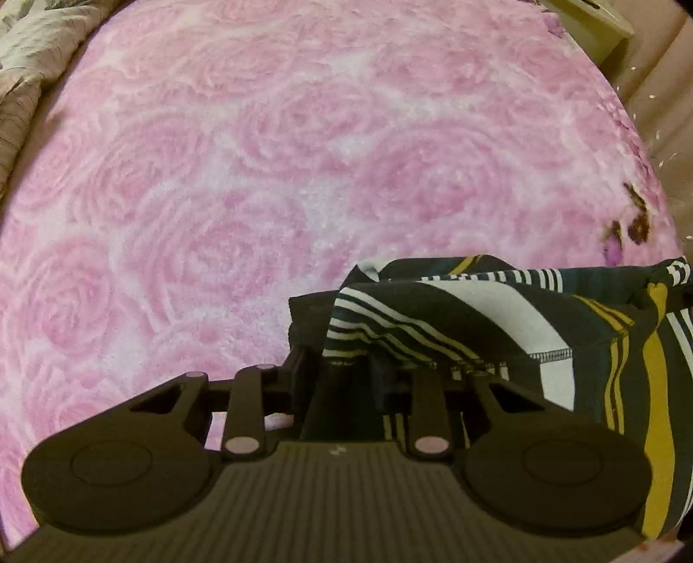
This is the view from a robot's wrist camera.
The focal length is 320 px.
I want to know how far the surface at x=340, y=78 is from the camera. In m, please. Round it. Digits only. 0.24
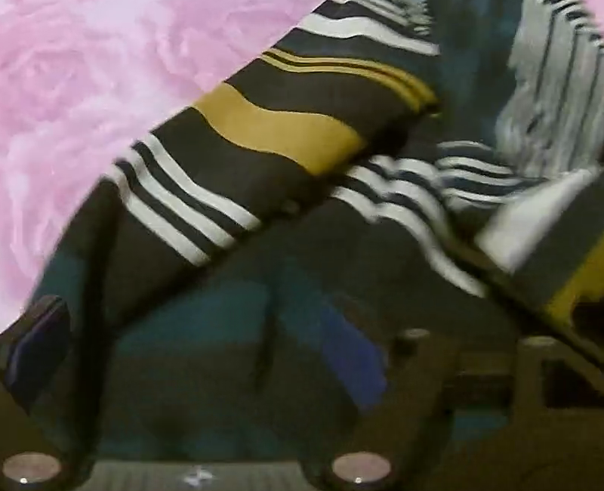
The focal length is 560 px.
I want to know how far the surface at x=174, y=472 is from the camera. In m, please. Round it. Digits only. 0.06
